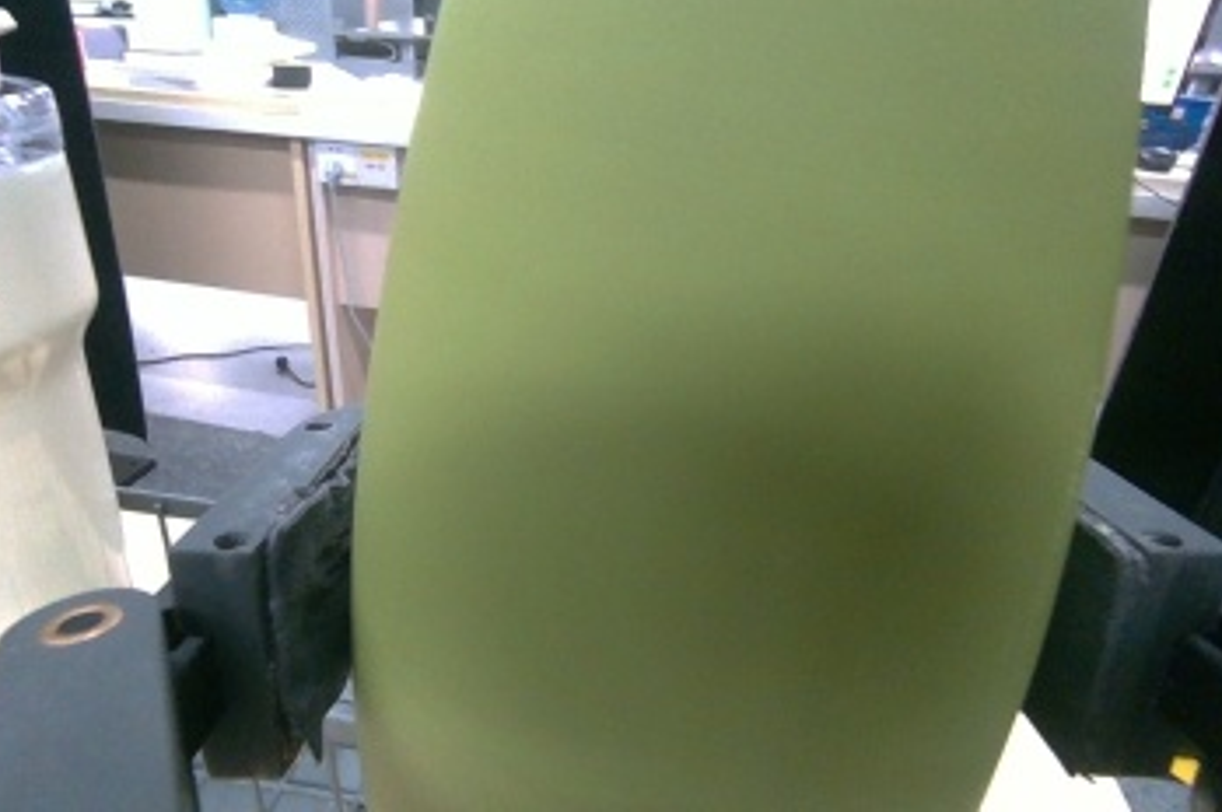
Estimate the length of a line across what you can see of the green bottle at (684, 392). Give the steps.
Physical span ≈ 5.9 cm
Edges: (369, 392), (1101, 392)
Span in pixels = 1101 − 369 = 732 px
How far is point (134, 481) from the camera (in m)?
1.53
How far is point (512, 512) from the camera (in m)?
0.06
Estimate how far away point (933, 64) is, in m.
0.05
